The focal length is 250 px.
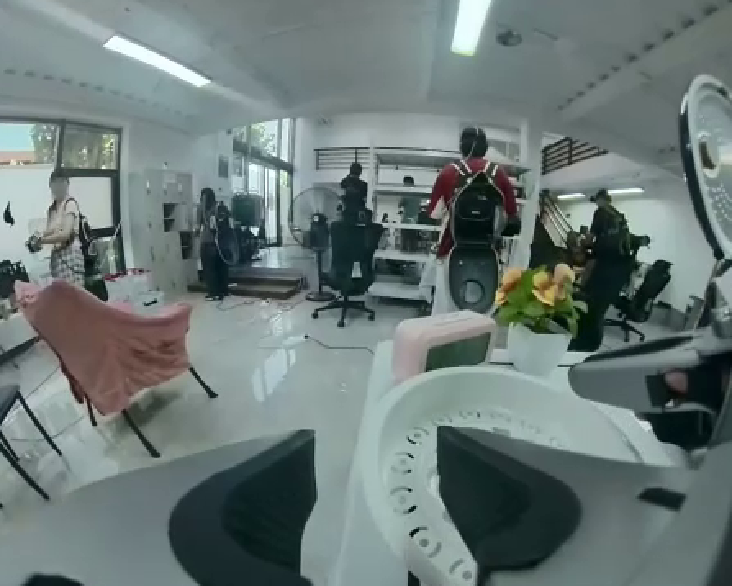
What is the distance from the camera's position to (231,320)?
249.2 centimetres

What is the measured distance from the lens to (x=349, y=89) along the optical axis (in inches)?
109.73

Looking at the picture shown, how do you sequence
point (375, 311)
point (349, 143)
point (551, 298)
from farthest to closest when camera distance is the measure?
1. point (349, 143)
2. point (375, 311)
3. point (551, 298)

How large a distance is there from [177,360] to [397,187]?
107.53 inches

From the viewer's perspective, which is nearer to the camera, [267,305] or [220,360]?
[220,360]

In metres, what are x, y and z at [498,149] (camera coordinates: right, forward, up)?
(2.228, 3.630, 2.501)

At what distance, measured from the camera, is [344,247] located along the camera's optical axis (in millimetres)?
2304

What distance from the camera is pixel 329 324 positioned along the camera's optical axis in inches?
97.30

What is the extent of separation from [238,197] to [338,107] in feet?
8.139

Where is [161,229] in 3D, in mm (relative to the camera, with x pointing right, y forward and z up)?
(-2913, 2950, 946)

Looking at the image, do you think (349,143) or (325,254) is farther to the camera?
(349,143)

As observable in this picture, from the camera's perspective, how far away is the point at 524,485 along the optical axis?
4.4 centimetres

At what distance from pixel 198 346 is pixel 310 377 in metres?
1.131

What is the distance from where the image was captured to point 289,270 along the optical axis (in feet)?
12.640

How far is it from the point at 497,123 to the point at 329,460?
13.810 ft

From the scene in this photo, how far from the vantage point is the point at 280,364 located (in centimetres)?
174.7

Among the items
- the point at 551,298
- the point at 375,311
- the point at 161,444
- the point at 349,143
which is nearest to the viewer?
the point at 551,298

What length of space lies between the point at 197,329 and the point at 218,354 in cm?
64.7

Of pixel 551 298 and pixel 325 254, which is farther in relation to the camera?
pixel 325 254

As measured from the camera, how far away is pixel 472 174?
1438 mm

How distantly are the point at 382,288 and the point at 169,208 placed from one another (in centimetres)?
331.4

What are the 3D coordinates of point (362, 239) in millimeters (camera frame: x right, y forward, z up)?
(-33, 2328, 507)

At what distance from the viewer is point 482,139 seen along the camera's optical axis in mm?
1406
